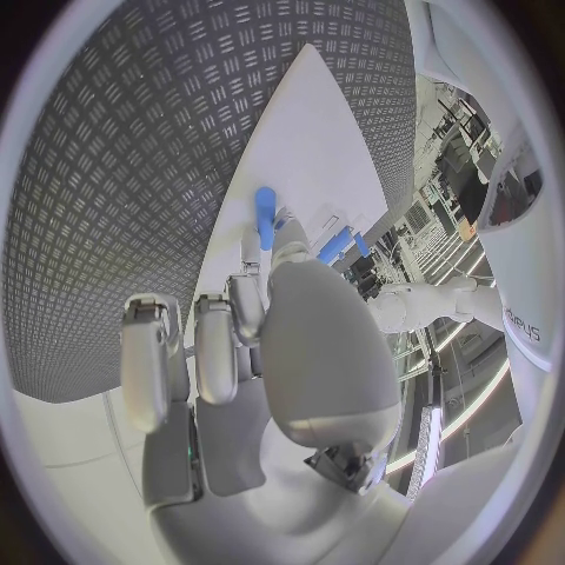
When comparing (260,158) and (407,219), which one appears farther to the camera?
(407,219)

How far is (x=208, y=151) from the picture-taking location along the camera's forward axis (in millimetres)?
72

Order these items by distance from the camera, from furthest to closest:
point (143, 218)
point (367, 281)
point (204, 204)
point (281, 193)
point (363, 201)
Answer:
point (367, 281)
point (363, 201)
point (281, 193)
point (204, 204)
point (143, 218)

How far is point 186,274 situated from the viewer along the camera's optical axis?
13.6cm

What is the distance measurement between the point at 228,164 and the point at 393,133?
19.5cm

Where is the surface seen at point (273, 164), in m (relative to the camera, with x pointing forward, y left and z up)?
(0.098, 0.003, 0.065)

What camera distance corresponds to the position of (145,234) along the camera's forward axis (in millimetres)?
83

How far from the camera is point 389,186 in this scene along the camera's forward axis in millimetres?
225

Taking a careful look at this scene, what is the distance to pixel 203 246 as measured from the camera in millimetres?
124

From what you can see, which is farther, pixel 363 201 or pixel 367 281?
pixel 367 281

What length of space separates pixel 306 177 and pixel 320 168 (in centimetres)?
1.5

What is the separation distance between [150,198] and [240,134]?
2.38 inches

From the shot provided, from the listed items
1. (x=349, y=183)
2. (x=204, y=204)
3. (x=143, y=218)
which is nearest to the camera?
(x=143, y=218)

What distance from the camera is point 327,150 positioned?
4.25 inches

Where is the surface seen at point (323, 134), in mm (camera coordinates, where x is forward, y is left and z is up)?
(95, -33, 87)

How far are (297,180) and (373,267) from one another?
1755 mm

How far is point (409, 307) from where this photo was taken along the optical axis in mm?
350

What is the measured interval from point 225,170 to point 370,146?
14.8 cm

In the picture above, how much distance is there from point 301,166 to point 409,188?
41.3 cm

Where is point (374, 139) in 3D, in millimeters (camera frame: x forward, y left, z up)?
(122, -102, 120)

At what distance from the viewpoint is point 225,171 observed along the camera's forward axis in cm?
8.7

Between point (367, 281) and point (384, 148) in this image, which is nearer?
point (384, 148)

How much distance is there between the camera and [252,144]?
0.267ft
